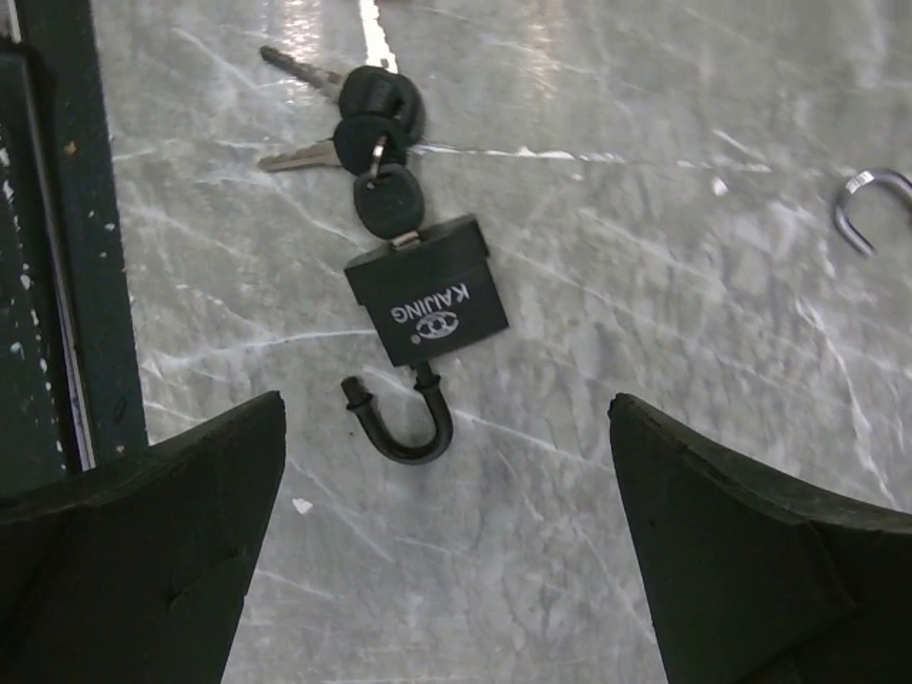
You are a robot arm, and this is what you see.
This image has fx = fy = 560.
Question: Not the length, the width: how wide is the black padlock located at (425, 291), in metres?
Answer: 0.051

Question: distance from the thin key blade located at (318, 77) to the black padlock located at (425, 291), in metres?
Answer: 0.095

